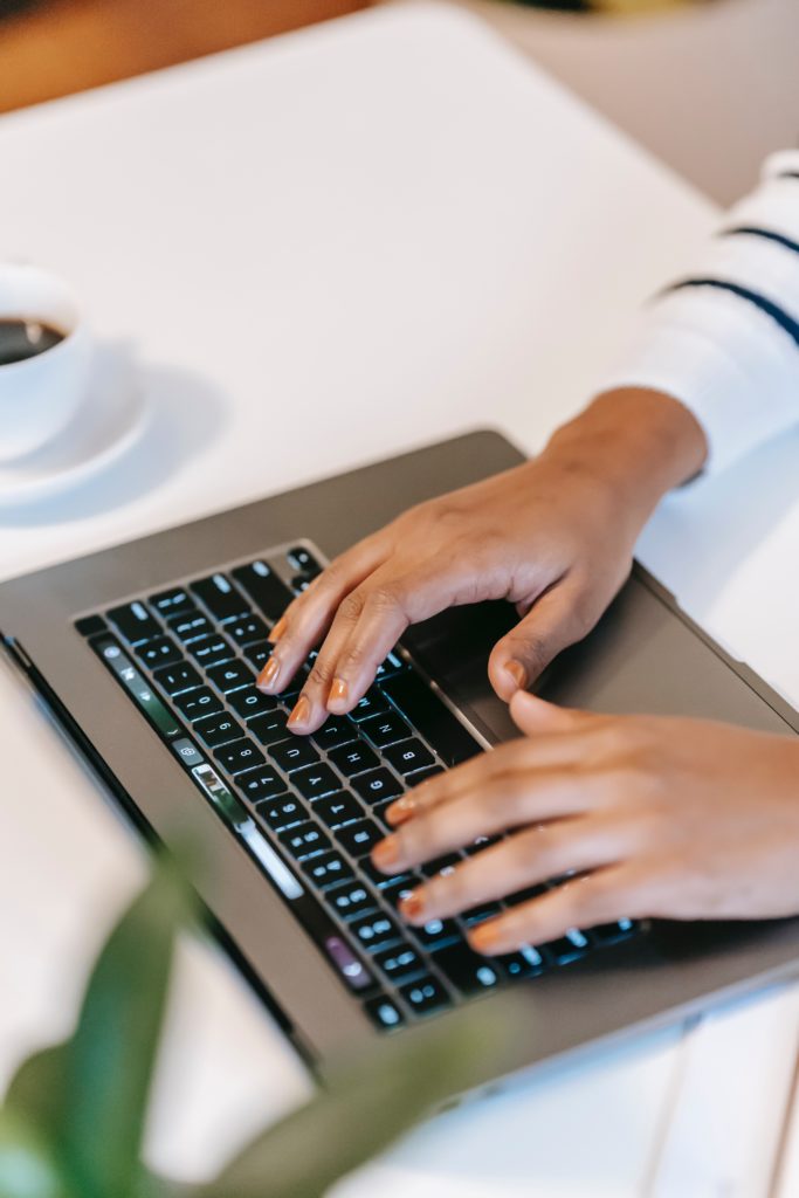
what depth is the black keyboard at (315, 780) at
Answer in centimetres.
98.6 centimeters
